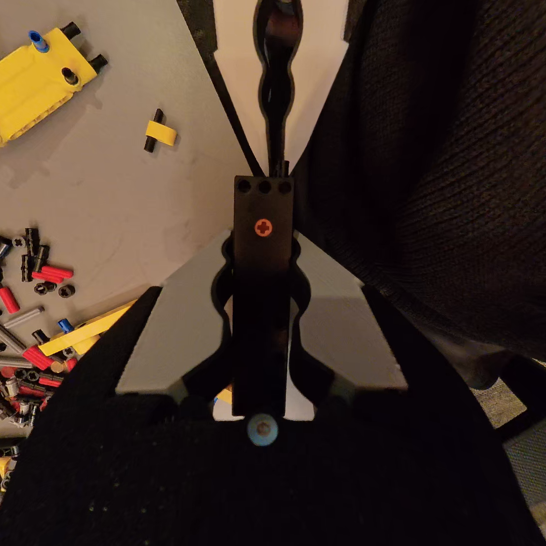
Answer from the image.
The range from the camera to the spot at pixel column 38, row 15 is 12.9 cm.
The range from the camera to the spot at pixel column 291, row 304 is 17.9 cm.
The z-distance from the camera to the spot at pixel column 431, row 243 is 18.3 cm.
The spot at pixel column 209, row 0 appears at a camera distance of 11.4 cm.
The spot at pixel column 90, row 65 has a depth from the camera of 13.1 cm.
The range from the camera to the spot at pixel column 467, row 375 is 31.9 cm.
As the crow flies, the spot at pixel column 90, row 65 to the spot at pixel column 209, row 0 is 7.0 cm.
Looking through the camera, the spot at pixel column 442, row 241 is about 17.7 cm away.
